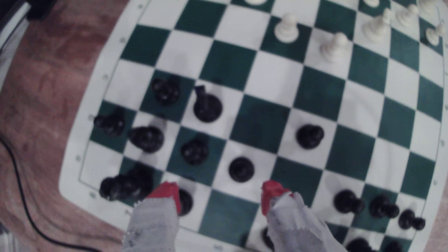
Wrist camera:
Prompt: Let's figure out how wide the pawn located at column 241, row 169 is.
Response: ~1.7 centimetres

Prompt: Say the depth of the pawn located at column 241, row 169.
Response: ~18.0 centimetres

